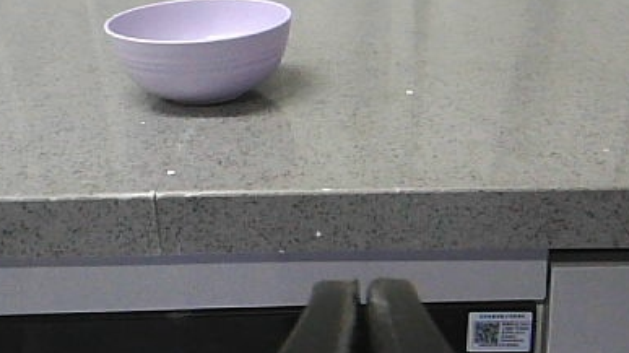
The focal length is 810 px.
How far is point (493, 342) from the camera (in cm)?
50.7
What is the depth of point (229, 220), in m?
0.457
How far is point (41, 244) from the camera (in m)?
0.464
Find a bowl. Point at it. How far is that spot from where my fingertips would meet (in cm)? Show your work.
Where the fingertips would meet: pixel (365, 344), depth ≈ 12.0 cm
Bowl: pixel (194, 51), depth ≈ 53.0 cm
Forward = object depth − fingertip depth = 53.0 − 12.0 = 41.0 cm
Right of the fingertips ≈ -11.1 cm
Down from the fingertips ≈ -8.9 cm
Distance = √(forward² + right² + down²) = √(41.0² + (-11.1)² + (-8.9)²) = 43.4 cm
